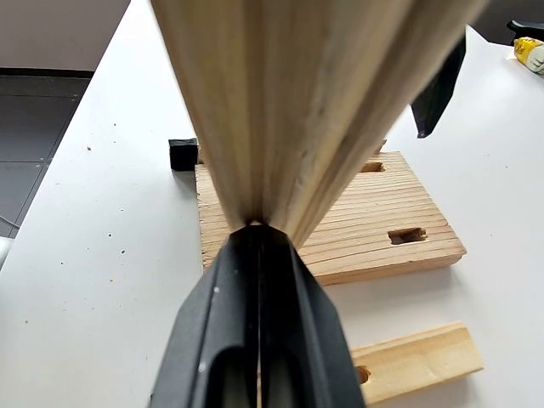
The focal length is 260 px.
Q1. Guess how far the spot at (376, 191) is from the lens. Give it in centimetres. Leave out the unit.
A1. 25.3

Q2. Guess how far the spot at (68, 355) is from the lens. Give it in centimetres. Leave out the unit.
A2. 17.8

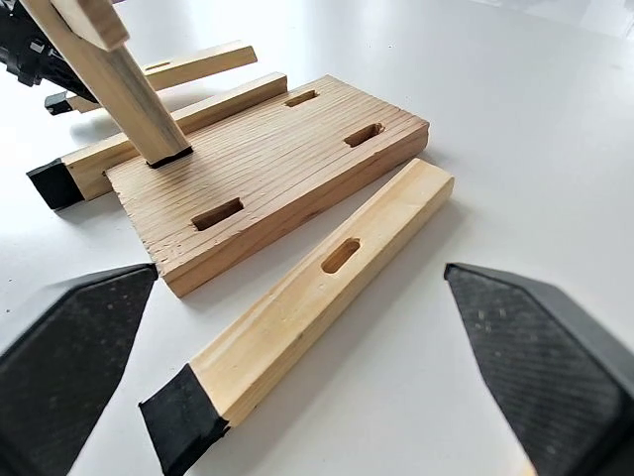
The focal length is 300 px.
Q3. Guess how far the spot at (63, 193) is from the lens. Give it in centimetres. Leave out the unit.
A3. 23.9

Q4. Guess how far the spot at (506, 290) is from the lens. Give it in centimetres. Leave out the unit.
A4. 6.5

